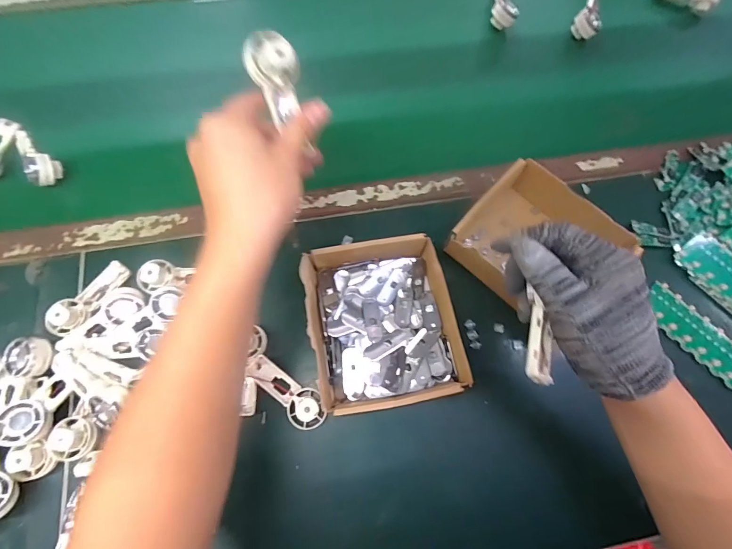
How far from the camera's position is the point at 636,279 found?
0.819ft

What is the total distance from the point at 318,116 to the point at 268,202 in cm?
9.6

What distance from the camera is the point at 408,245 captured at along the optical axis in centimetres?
40.3

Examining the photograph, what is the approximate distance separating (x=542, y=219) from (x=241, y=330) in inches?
15.17

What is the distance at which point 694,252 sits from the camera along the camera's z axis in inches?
17.14

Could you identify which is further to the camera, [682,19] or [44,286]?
[682,19]

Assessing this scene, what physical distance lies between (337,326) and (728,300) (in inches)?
18.02

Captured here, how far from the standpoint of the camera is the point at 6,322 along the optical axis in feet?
1.31

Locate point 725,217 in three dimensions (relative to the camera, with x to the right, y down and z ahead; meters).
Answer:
(0.447, -0.071, 0.449)

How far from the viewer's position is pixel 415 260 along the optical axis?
433mm

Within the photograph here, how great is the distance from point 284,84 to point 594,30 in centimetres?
52.1

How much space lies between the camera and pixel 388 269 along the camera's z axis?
1.402ft

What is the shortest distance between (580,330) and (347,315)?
22.8 cm

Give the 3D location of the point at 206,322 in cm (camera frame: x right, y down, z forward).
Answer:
(-10.3, 3.1, 23.4)

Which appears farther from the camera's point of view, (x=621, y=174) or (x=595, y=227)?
(x=621, y=174)

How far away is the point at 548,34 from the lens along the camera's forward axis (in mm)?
568

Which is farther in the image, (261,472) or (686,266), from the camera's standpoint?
(686,266)

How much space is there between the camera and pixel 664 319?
422 millimetres

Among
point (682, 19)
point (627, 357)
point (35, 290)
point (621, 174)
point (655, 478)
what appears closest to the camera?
point (627, 357)

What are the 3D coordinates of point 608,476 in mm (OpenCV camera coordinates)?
(232, 193, 345)

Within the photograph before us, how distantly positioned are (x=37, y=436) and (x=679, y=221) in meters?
0.74

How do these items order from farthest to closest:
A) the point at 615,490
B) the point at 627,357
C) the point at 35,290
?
the point at 35,290 > the point at 615,490 > the point at 627,357

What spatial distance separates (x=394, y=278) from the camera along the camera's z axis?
423mm
